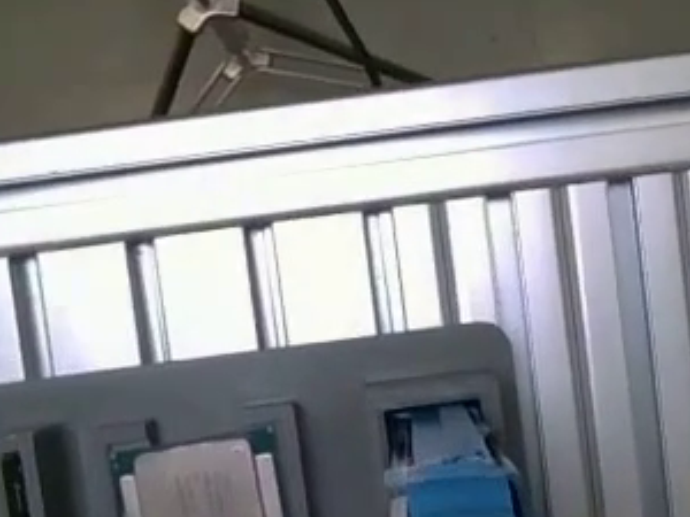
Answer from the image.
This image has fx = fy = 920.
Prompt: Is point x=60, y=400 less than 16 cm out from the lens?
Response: no

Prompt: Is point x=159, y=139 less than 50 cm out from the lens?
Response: yes

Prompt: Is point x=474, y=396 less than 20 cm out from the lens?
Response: no

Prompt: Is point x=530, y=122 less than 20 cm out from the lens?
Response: no

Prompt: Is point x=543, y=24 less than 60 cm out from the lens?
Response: no

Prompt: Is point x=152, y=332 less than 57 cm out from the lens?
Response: yes

